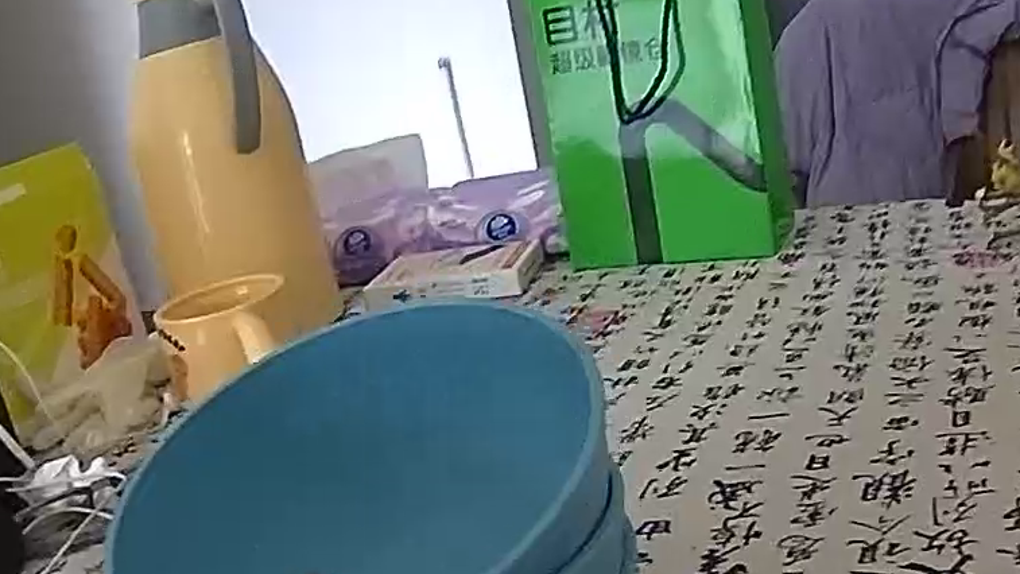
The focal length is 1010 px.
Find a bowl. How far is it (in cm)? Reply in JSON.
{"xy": [421, 457], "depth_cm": 32.3}
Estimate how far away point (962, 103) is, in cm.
125.0
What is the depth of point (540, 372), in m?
0.290
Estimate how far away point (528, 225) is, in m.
0.837
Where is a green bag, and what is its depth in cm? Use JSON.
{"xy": [646, 14], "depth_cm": 71.4}
